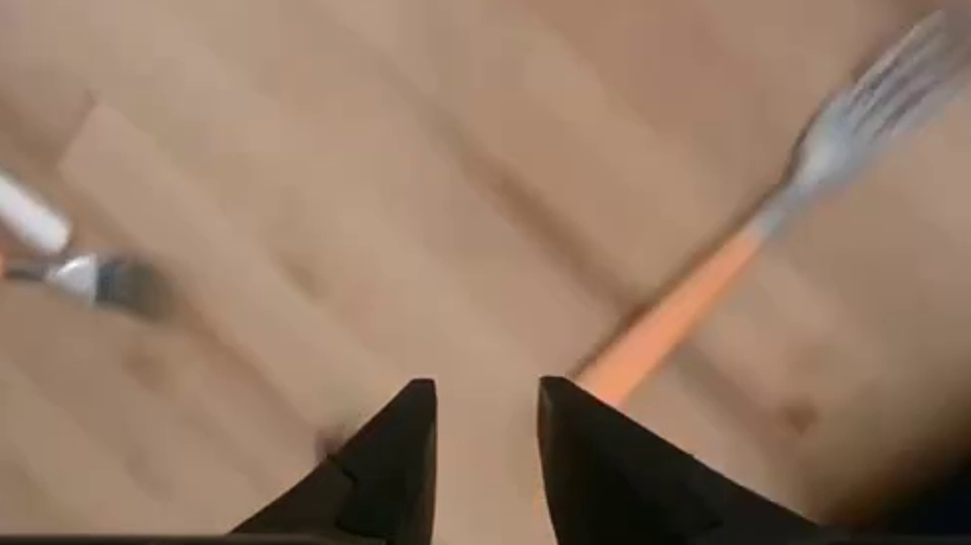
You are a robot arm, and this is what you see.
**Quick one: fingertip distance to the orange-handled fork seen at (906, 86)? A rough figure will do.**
8 inches.

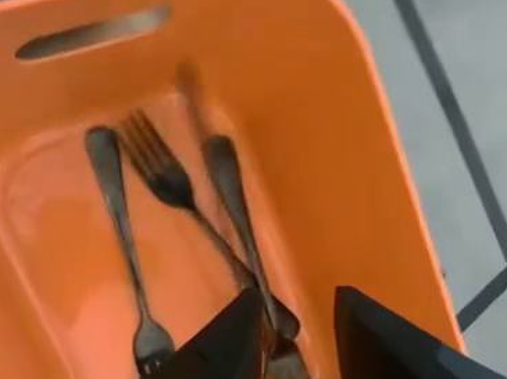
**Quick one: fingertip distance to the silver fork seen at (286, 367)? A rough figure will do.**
8 inches.

